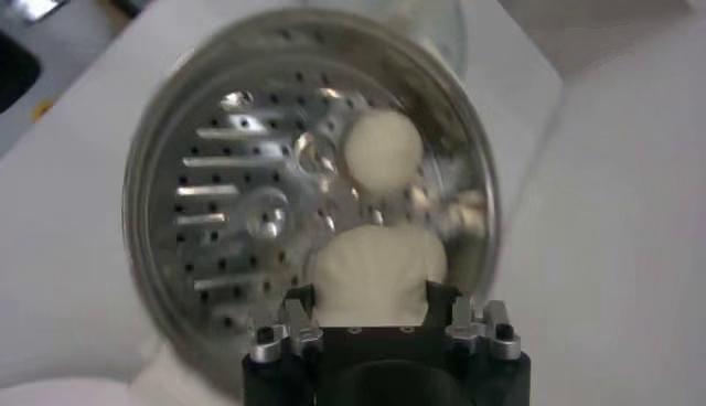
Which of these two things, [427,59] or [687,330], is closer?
[427,59]

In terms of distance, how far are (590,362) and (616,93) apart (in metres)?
0.534

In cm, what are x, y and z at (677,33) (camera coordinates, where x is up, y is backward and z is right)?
(32.3, -67.9, 59.8)

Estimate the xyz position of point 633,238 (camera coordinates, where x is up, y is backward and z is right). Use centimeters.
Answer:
(-4.3, -49.2, 37.6)

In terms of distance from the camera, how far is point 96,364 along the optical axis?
375mm

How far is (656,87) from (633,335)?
46.2 centimetres

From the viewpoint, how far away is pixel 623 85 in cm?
69.6

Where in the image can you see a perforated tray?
[237,211]

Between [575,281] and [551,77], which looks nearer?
[575,281]

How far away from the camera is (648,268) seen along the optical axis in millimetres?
452

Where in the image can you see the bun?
(375, 266)

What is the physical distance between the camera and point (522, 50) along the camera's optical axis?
64.4 cm

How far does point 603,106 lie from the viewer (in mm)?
706

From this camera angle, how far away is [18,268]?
35.4 cm

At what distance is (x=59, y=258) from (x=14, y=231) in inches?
1.77

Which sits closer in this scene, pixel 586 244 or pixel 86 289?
pixel 86 289

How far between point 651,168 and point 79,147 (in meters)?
0.745

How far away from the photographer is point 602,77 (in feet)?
2.375

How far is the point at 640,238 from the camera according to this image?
48.4 cm
